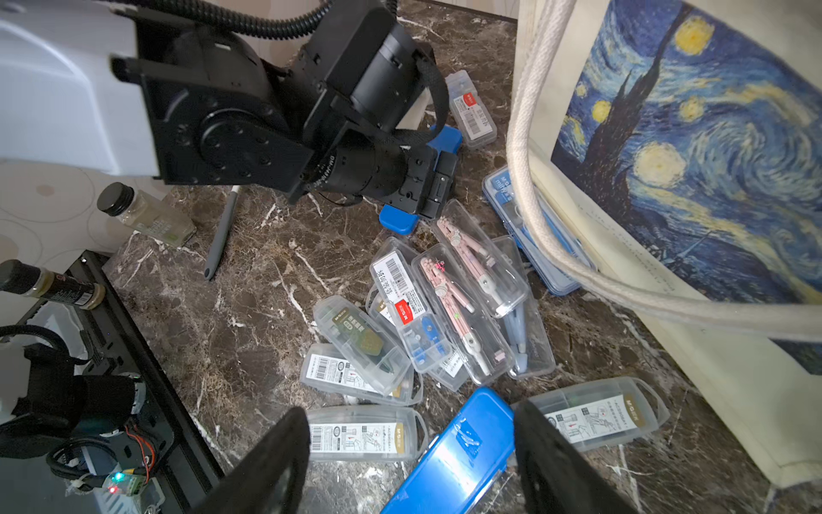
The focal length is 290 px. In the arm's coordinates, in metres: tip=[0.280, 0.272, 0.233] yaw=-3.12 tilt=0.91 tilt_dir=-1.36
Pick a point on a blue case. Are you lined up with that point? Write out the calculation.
Blue case: pixel (452, 477)
Spot straight below the gripper: (461, 402)
Error right in the image ≈ -0.009 m
Error up in the image ≈ -0.055 m
Image right, in the arm's axes = (cos(yaw), sin(yaw)) = (cos(-3.12), sin(-3.12)) = (-1.000, -0.022)
Image up, in the arm's axes = (-sin(yaw), cos(yaw)) = (0.022, -1.000)
Move = error right * image right + error up * image up = -0.009 * (-1.000, -0.022) + (-0.055) * (0.022, -1.000) = (0.008, 0.055) m
Target = tip + move = (0.280, 0.272) + (0.008, 0.055) = (0.288, 0.327) m
Length of the move = sqrt(0.008^2 + 0.055^2) = 0.056 m
Lined up (within 0.02 m)? 0.056 >= 0.02, so no
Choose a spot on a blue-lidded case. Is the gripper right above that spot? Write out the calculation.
Blue-lidded case: pixel (498, 188)
Spot straight below the gripper: (461, 402)
Error right in the image ≈ 0.059 m
Error up in the image ≈ 0.221 m
Image right, in the arm's axes = (cos(yaw), sin(yaw)) = (cos(-3.12), sin(-3.12)) = (-1.000, -0.022)
Image up, in the arm's axes = (-sin(yaw), cos(yaw)) = (0.022, -1.000)
Move = error right * image right + error up * image up = 0.059 * (-1.000, -0.022) + 0.221 * (0.022, -1.000) = (-0.054, -0.222) m
Target = tip + move = (0.280, 0.272) + (-0.054, -0.222) = (0.226, 0.050) m
Length of the move = sqrt((-0.054)^2 + (-0.222)^2) = 0.228 m
Lined up (within 0.02 m)? 0.228 >= 0.02, so no
